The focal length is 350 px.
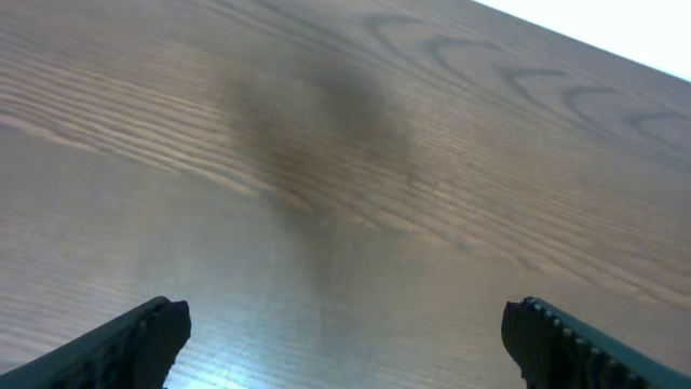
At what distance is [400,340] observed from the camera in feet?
1.167

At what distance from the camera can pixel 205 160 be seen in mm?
361

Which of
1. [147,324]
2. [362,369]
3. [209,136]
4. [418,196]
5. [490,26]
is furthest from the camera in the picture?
[490,26]

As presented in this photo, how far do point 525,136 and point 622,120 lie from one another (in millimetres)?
166

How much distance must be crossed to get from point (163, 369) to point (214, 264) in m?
0.262

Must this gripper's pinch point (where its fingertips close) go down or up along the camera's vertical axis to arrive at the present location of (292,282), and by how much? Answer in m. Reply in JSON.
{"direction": "down", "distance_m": 0.054}

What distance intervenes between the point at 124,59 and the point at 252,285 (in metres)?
0.276

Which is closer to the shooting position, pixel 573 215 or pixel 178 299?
pixel 178 299

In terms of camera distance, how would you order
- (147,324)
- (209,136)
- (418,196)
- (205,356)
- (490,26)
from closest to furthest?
(147,324) < (205,356) < (209,136) < (418,196) < (490,26)

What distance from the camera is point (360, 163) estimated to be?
394 millimetres

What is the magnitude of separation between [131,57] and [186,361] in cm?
31.5

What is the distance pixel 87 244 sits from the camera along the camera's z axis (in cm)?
32.1

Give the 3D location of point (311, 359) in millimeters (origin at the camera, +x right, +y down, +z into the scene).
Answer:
(-35, 158, 335)

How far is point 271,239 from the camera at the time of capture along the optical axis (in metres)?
0.355

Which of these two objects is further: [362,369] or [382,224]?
[382,224]

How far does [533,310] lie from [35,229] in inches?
15.82

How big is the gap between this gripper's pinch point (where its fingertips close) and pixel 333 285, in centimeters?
26.7

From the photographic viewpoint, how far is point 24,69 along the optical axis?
1.143ft

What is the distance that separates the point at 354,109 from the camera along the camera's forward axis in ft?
1.344

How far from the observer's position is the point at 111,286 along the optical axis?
0.316 meters

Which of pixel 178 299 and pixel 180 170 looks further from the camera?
pixel 180 170

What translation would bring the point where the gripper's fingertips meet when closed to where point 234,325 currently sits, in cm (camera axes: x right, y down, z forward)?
(-10.6, 9.0, 23.3)

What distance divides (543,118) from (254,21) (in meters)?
0.388

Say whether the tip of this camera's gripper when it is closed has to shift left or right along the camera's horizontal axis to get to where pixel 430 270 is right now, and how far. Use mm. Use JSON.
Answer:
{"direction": "right", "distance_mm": 90}

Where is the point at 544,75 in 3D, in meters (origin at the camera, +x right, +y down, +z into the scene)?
(0.271, -0.165, 0.480)

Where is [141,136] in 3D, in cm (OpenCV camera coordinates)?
(-21.0, -5.9, 35.4)

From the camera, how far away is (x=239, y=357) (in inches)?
12.73
